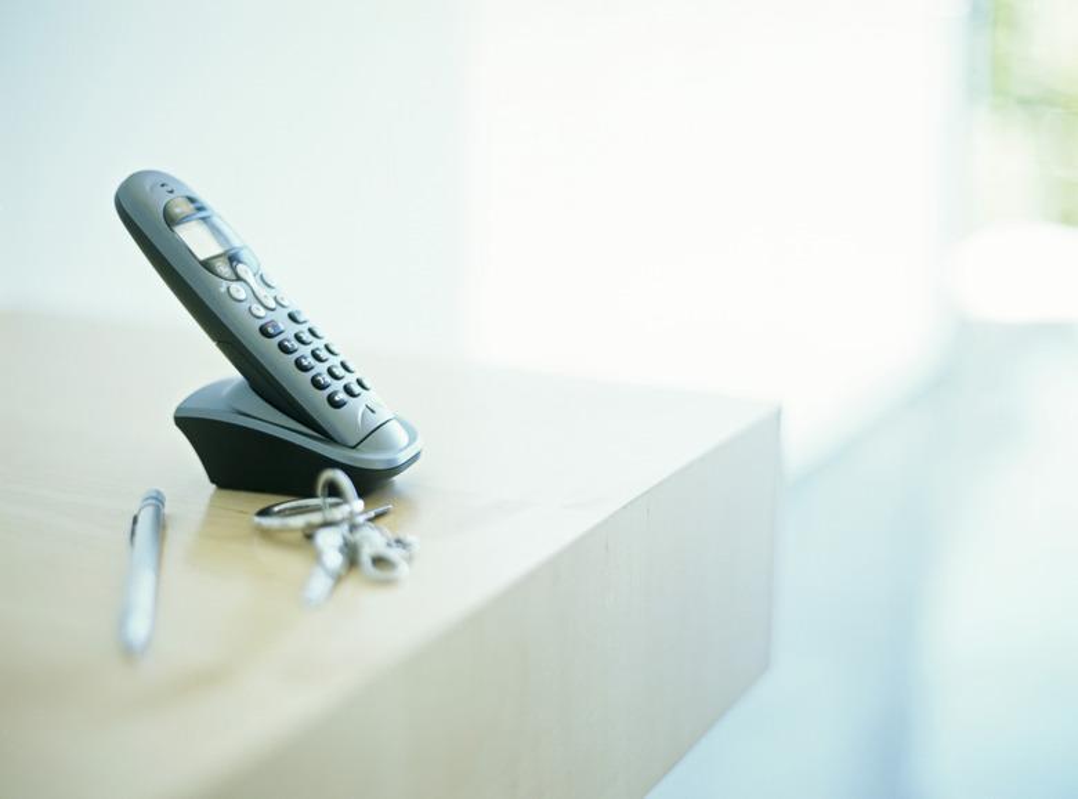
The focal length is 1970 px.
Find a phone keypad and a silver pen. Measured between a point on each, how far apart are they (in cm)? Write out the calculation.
Phone keypad: pixel (300, 342), depth ≈ 72.1 cm
Silver pen: pixel (143, 574), depth ≈ 62.1 cm
Offset in the image plane ≈ 8.5 cm
Depth offset = 72.1 − 62.1 = 10.0 cm
Distance = √(offset in the image plane² + depth offset²) = √(8.5² + 10.0²) = 13.1 cm
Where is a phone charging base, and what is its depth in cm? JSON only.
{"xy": [282, 444], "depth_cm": 70.6}
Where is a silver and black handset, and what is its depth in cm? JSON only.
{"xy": [260, 353], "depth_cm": 70.5}
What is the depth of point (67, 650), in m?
0.58
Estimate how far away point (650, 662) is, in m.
0.74
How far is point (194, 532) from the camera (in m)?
0.68
